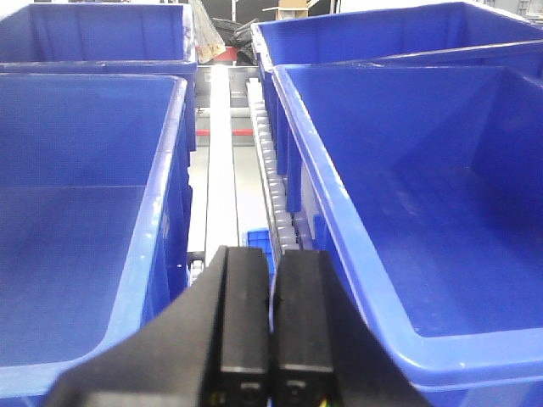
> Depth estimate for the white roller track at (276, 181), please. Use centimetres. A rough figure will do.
67 cm
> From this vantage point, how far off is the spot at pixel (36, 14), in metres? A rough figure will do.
0.94 m
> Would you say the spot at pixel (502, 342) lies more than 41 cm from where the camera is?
no
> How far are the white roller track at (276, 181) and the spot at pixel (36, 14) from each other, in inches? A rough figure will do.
28 in
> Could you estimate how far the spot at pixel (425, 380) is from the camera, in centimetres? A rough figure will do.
19 cm
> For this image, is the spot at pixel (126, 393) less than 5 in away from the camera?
yes
